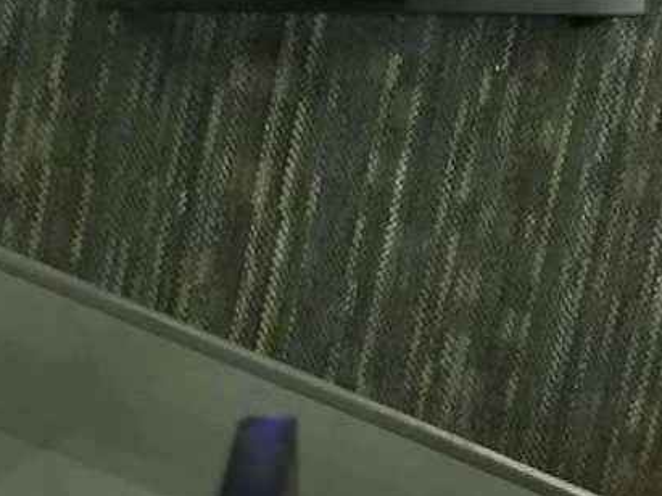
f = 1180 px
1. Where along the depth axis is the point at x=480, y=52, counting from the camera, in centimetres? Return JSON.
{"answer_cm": 132.2}
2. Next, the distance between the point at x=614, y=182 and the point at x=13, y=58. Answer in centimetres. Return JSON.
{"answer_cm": 67.9}
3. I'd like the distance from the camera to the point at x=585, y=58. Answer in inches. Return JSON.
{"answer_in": 51.8}
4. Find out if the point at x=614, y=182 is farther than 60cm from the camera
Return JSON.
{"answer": true}
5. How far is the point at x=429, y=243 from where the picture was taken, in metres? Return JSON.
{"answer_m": 1.324}
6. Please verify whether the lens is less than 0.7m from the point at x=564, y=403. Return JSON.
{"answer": false}
